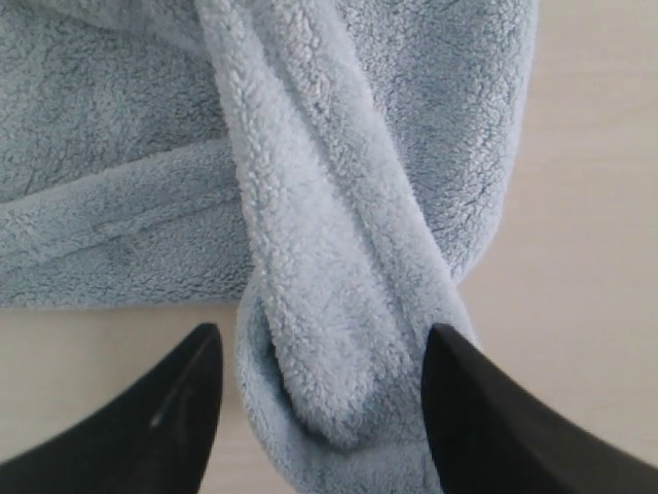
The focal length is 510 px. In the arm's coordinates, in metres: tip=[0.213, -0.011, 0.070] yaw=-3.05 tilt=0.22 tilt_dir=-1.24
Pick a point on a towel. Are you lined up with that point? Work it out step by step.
Towel: at (300, 156)
Where the gripper would land: (327, 336)
Error right in the image ≈ -0.009 m
Error up in the image ≈ 0.048 m
Image right, in the arm's axes = (cos(yaw), sin(yaw)) = (cos(-3.05), sin(-3.05)) = (-0.996, -0.091)
Image up, in the arm's axes = (-sin(yaw), cos(yaw)) = (0.091, -0.996)
Move = error right × image right + error up × image up = -0.009 × (-0.996, -0.091) + 0.048 × (0.091, -0.996) = (0.013, -0.047) m
Goal = tip + move = (0.213, -0.011) + (0.013, -0.047) = (0.226, -0.058) m
Length of the move = √(0.013² + (-0.047)²) = 0.049 m
Lined up (within 0.02 m)? 0.049 ≥ 0.02, so no
